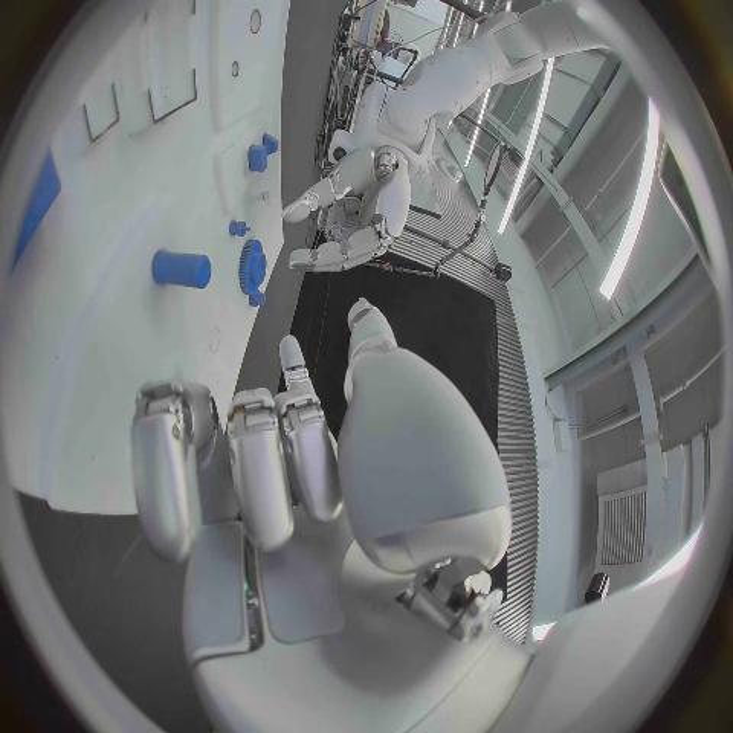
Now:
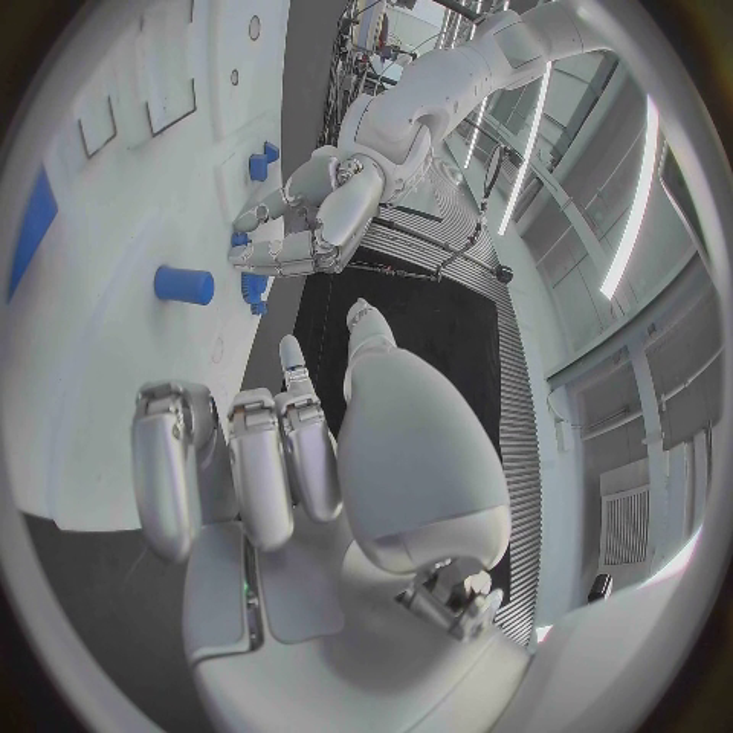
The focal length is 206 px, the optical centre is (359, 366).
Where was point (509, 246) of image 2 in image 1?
[508, 245]
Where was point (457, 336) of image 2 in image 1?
[455, 334]
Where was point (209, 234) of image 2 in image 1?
[208, 222]
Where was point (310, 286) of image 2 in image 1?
[308, 282]
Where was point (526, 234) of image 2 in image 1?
[525, 233]
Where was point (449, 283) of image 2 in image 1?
[448, 280]
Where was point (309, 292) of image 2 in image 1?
[307, 287]
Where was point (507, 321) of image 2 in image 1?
[506, 320]
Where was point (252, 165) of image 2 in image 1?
[251, 156]
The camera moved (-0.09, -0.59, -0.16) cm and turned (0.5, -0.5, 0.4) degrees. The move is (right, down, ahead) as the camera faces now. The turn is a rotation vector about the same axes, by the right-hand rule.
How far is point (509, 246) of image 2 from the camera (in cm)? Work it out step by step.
Match in image 1: (508, 245)
Lens distortion: too large to triangulate
Estimated depth ≈ 207.1 cm
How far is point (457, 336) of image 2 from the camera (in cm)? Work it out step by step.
Match in image 1: (455, 334)
Lens distortion: small
Without the rotation = (455, 334) rotated by (-0.5, 0.5, -0.4) degrees = (457, 335)
Parallax in y = 335 − 336 = -1 px, too small to triangulate
Estimated depth ≈ 123.1 cm
